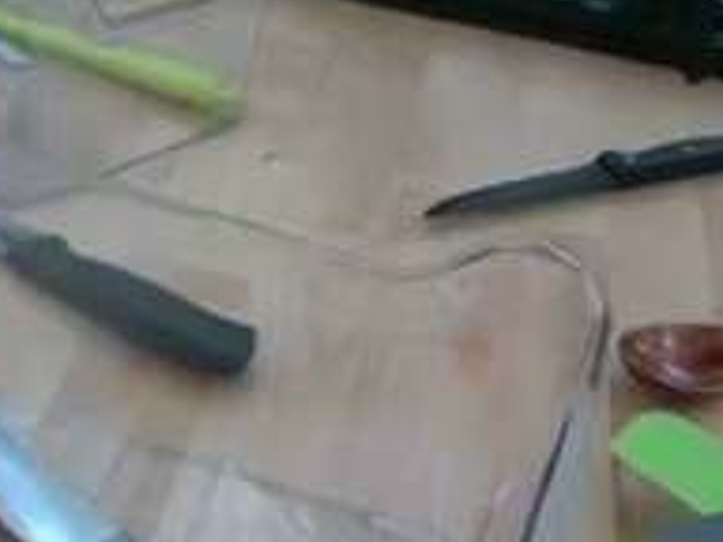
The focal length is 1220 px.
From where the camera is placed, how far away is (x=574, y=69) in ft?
2.154

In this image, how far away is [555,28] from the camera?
0.681 meters

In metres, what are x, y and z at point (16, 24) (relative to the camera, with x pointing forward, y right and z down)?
(0.579, -0.151, -0.108)

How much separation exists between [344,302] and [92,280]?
0.292 feet

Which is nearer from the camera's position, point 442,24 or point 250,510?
point 250,510

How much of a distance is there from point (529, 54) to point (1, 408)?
37.7cm

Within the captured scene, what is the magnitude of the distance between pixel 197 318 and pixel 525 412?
0.116 meters

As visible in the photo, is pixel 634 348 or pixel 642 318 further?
pixel 642 318

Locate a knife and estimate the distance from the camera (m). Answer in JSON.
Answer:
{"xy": [58, 517], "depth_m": 0.337}

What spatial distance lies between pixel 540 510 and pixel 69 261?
19.0cm

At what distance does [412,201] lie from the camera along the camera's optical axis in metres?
0.524

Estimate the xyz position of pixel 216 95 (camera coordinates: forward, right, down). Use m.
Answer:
(0.559, -0.061, -0.075)

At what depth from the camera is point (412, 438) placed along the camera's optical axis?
0.398 meters

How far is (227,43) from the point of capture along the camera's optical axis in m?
0.612

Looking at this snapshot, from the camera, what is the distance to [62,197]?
1.607ft

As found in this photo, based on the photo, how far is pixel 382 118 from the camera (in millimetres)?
581

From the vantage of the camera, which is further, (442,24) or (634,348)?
(442,24)

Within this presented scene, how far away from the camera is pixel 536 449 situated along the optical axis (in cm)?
40.2
